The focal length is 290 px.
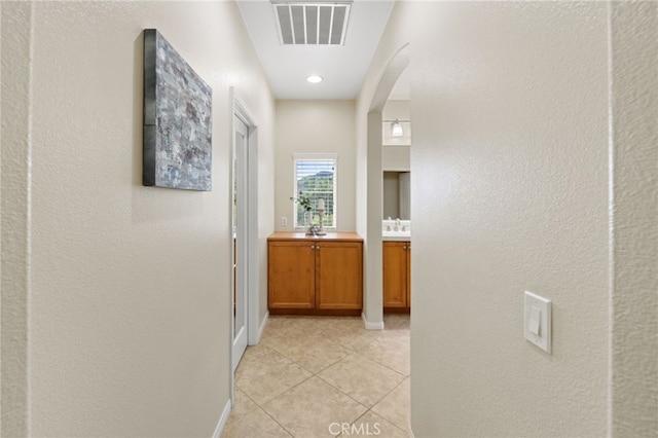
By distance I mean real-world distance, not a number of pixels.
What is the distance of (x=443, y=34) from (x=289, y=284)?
2.86 meters

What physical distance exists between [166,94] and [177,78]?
0.13 metres

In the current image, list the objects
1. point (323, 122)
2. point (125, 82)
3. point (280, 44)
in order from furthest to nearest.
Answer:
point (323, 122) > point (280, 44) > point (125, 82)

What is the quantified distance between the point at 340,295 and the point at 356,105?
8.22 ft

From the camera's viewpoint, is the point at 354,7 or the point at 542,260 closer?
the point at 542,260

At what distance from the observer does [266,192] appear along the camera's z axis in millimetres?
3328

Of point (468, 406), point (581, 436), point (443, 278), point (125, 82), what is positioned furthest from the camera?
point (443, 278)

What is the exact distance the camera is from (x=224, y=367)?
5.84ft

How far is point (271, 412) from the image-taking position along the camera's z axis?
72.7 inches

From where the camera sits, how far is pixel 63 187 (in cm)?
64

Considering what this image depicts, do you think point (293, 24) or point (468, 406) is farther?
point (293, 24)

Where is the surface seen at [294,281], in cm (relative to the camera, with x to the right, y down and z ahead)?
(-41, 74, 340)

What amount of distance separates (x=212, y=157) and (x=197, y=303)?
2.46 feet

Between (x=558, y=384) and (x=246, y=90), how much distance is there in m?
2.45

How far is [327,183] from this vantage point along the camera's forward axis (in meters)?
4.02

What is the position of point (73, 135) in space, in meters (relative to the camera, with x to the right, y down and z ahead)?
(-0.60, -0.20, 0.67)

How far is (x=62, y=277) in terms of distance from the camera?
25.1 inches

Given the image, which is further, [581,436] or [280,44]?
[280,44]

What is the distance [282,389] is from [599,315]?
2054 mm

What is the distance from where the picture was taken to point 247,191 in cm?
270

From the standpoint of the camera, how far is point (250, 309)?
2.74 m

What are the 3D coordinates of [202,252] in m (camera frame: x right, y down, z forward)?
(-0.64, 0.17, 1.43)

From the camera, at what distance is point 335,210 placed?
402 centimetres
